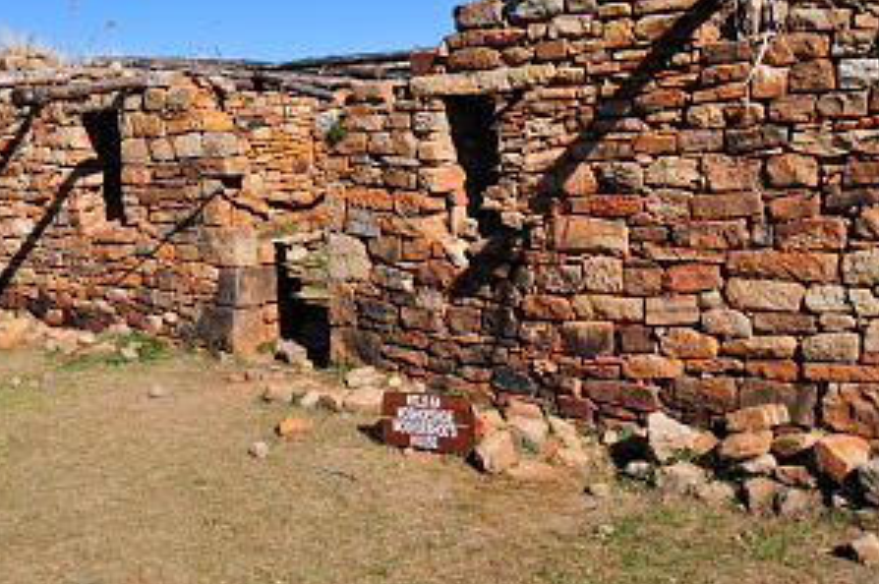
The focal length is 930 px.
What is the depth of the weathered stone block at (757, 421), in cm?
566.6
